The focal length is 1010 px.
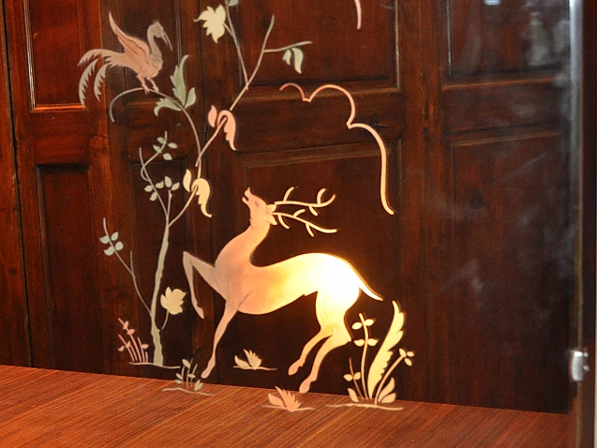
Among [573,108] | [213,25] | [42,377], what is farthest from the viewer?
[42,377]

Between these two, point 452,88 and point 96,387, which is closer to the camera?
point 452,88

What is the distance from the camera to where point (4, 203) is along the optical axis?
3.71 ft

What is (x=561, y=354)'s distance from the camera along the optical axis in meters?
0.67

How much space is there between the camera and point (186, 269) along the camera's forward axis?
2.81ft

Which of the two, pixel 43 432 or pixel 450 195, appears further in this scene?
pixel 43 432

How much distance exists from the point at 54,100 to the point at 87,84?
8 centimetres

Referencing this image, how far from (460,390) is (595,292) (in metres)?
0.14

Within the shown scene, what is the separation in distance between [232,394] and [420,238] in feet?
0.72

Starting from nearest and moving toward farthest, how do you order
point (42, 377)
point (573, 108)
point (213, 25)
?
point (573, 108) < point (213, 25) < point (42, 377)

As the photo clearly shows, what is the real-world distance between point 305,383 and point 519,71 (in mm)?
292

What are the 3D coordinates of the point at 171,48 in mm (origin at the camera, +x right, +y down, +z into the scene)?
(-104, -144, 833)

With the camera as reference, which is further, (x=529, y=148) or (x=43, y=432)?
(x=43, y=432)

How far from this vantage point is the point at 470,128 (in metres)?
0.73

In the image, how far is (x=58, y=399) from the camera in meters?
0.94

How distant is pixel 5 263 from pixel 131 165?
32 cm

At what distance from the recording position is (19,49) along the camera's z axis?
100cm

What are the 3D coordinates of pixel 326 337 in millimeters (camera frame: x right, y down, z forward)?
(22, 88, 783)

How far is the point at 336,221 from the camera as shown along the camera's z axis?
78 cm

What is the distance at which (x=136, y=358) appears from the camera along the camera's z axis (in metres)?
0.90

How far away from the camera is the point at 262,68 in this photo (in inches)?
31.1

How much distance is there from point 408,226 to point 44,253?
0.46 meters

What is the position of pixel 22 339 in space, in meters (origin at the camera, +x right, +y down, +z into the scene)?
(-0.31, 0.13, 1.11)
